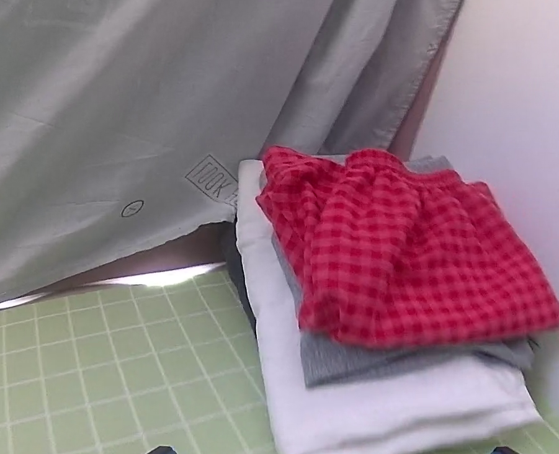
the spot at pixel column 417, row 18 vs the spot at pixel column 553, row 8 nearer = the spot at pixel column 553, row 8
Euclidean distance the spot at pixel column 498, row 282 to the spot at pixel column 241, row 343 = 24 centimetres
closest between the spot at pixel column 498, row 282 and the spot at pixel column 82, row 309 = the spot at pixel column 498, row 282
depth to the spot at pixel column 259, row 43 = 46 centimetres
